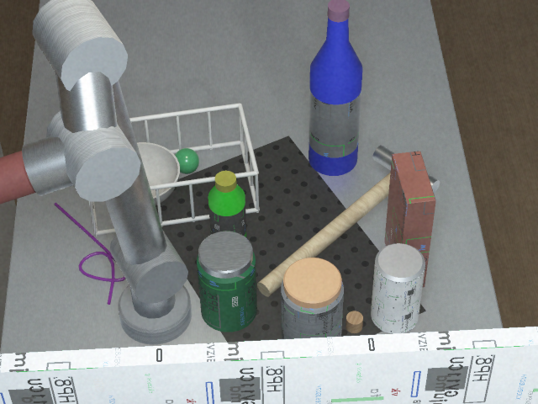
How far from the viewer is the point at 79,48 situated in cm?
127.2

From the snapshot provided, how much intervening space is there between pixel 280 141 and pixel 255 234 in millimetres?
195

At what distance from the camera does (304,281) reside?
159.1 centimetres

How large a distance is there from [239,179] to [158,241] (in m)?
0.345

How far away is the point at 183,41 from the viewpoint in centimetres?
211.0

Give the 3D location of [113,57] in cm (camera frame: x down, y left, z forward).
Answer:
(-15.2, 16.4, 130.3)

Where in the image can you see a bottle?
(227, 204)

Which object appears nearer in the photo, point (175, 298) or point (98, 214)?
point (175, 298)

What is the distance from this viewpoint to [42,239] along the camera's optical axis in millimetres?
1817

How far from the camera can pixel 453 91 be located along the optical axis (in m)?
3.330

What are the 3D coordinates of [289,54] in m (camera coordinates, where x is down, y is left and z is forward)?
(-0.249, -0.035, 2.085)

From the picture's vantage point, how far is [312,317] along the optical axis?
5.208 feet

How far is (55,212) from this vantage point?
72.93 inches

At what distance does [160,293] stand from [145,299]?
0.022m

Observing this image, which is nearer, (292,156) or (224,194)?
(224,194)

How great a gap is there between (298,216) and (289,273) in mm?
251

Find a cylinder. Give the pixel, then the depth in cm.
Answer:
(354,321), 168.4 cm

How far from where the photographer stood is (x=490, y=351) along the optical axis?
110.9 cm

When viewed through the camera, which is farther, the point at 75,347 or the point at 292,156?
the point at 292,156
